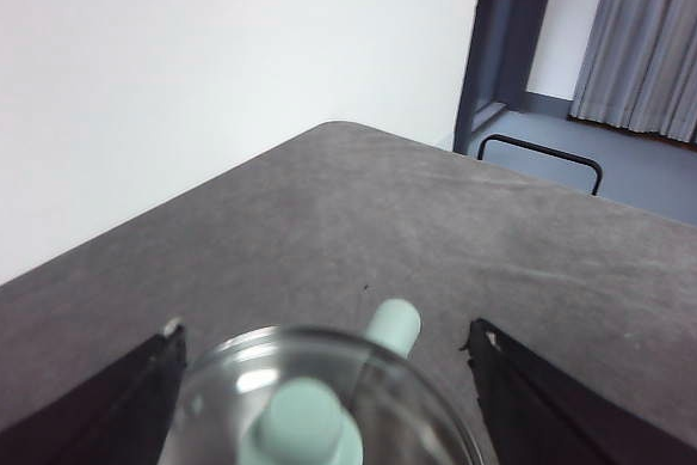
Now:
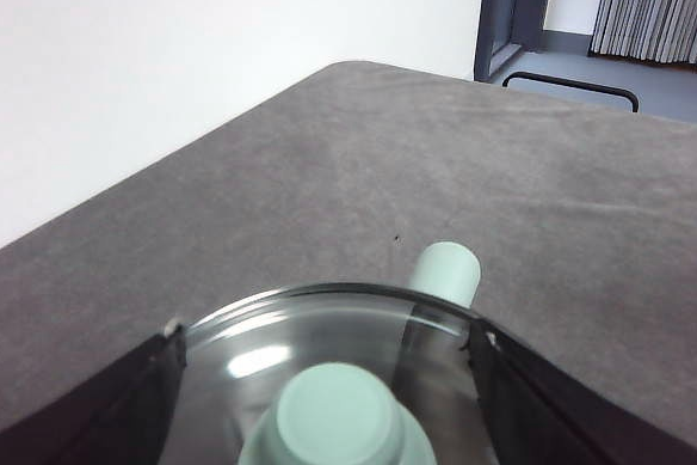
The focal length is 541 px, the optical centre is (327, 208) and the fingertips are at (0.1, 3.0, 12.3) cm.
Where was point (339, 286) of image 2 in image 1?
[315, 329]
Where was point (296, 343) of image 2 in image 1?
[282, 371]
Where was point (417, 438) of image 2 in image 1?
[351, 434]
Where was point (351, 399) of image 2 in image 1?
[317, 405]
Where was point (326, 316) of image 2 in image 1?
[304, 354]
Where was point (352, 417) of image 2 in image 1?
[317, 415]
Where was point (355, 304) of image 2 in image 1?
[325, 346]
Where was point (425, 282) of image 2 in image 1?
[377, 332]
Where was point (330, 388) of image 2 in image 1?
[305, 395]
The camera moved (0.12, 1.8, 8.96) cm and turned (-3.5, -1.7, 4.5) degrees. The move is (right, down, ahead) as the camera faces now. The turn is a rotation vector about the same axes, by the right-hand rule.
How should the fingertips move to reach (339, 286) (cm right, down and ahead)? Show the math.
In image 1: (315, 329)
Lens distortion: small
Without the rotation = (315, 329) rotated by (3.5, 1.7, -4.5) degrees = (339, 295)
Disparity in y = 295 − 286 = 9 px, too small to triangulate
Depth by eye ≈ 20.4 cm
Right of the camera = (x − centre x) × depth ÷ focal length = (339 − 327) × 20.4 ÷ 541 = 0.5 cm
Down from the camera = (y − centre y) × depth ÷ focal length = (286 − 208) × 20.4 ÷ 541 = 2.9 cm
From the fingertips = (right, down, depth) − fingertips = (0.5, 2.9, 20.4) − (0.1, 3.0, 12.3) = (0.4, -0.1, 8.1) cm
Would closing now pinch that exact spot? no
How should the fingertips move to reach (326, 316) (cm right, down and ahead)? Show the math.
In image 1: (304, 354)
Lens distortion: small
Without the rotation = (304, 354) rotated by (3.5, 1.7, -4.5) degrees = (330, 320)
Disparity in x = 330 − 326 = 4 px, too small to triangulate
Depth by eye ≈ 20.3 cm
Right of the camera = (x − centre x) × depth ÷ focal length = (326 − 327) × 20.3 ÷ 541 = 0.0 cm
Down from the camera = (y − centre y) × depth ÷ focal length = (316 − 208) × 20.3 ÷ 541 = 4.1 cm
From the fingertips = (right, down, depth) − fingertips = (0.0, 4.1, 20.3) − (0.1, 3.0, 12.3) = (-0.1, 1.1, 8.0) cm
Would closing now pinch that exact spot? no
